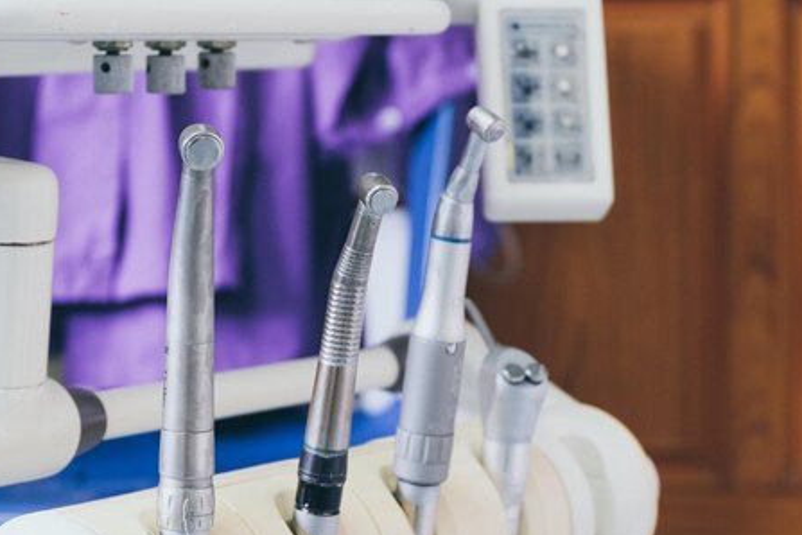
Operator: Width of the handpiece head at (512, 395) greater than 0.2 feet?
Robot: no
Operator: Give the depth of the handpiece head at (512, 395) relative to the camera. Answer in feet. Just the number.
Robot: 4
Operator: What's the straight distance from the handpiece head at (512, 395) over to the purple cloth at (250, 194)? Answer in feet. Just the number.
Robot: 3
